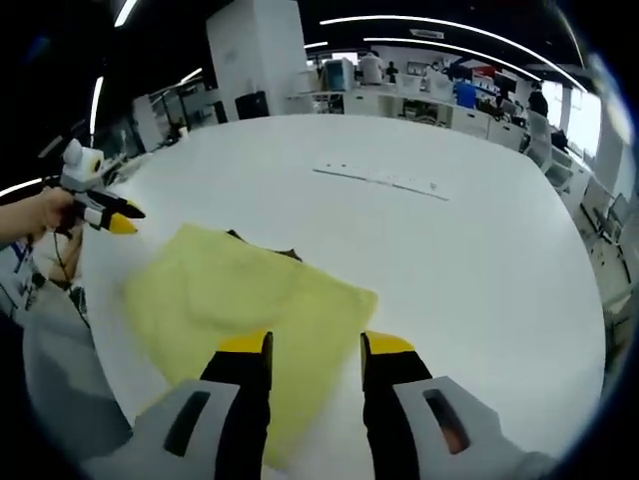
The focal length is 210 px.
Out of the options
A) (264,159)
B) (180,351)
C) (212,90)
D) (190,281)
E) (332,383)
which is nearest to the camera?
(332,383)

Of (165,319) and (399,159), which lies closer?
(165,319)

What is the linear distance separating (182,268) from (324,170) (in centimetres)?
34.5

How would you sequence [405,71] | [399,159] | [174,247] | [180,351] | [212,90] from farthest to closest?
[405,71], [212,90], [399,159], [174,247], [180,351]

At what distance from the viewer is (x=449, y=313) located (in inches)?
7.43

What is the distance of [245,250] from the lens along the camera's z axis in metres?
0.290

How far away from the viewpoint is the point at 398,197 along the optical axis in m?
0.347

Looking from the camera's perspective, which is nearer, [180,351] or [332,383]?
[332,383]

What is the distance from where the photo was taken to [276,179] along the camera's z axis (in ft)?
1.474

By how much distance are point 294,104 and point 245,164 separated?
269.8 cm

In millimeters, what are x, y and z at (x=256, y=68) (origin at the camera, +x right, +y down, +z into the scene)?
(-766, -2225, 1979)

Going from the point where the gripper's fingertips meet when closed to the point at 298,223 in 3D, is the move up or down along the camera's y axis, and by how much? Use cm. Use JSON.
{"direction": "up", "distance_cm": 8.3}

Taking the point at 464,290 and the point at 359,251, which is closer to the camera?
the point at 464,290

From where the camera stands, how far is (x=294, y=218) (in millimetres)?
339

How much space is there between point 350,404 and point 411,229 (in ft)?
0.793

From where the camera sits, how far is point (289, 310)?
8.43 inches

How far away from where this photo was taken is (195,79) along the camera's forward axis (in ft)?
12.241

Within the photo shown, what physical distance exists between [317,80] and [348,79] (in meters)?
0.509

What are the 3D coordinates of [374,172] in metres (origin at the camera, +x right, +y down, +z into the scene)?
(0.126, -0.145, 0.421)

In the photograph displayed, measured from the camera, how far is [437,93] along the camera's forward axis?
146.7 centimetres

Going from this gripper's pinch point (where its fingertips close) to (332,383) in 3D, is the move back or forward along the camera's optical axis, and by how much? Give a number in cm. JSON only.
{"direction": "forward", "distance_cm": 3.3}

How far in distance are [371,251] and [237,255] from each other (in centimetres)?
18.4

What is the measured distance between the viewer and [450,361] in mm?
151

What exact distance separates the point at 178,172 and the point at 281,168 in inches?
18.08

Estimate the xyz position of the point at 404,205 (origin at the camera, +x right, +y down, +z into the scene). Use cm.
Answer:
(15.0, -6.0, 33.0)

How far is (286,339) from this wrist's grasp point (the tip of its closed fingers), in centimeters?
8.8

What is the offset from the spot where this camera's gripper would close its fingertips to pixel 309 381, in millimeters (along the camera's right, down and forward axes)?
(-17, 71, 34)
